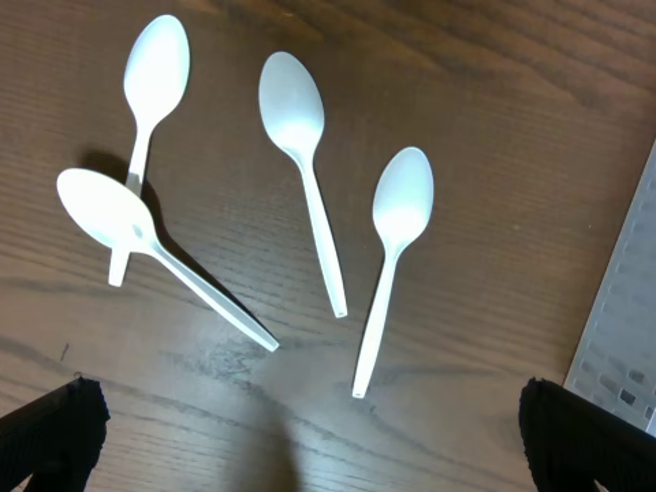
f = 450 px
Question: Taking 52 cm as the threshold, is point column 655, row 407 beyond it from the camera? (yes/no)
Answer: No.

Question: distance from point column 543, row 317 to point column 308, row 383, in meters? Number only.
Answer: 0.164

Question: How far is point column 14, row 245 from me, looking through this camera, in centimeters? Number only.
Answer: 27.3

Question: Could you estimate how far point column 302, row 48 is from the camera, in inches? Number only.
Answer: 10.4

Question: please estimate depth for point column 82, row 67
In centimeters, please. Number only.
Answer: 25.8

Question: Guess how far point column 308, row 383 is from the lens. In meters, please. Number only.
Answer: 0.301

